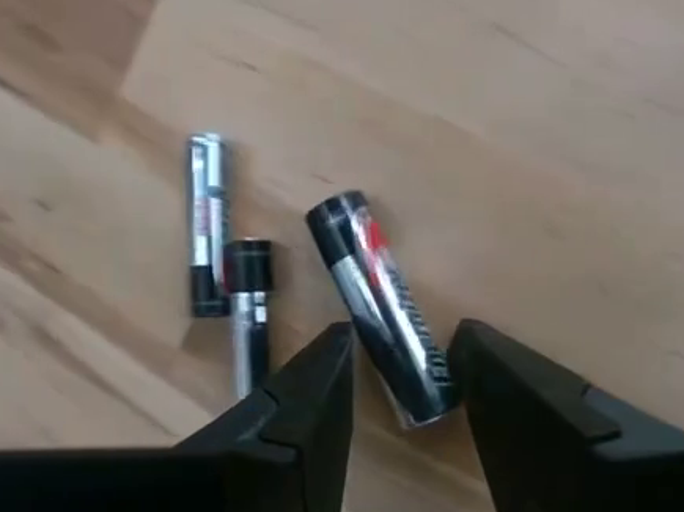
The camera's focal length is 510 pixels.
* **Euclidean the point at (x=541, y=109)–the battery at pixel (x=382, y=308) (m):** 0.053
* **viewer distance to the point at (x=472, y=437) (m):** 0.108
* **depth reading for the point at (x=356, y=193) (m):** 0.112
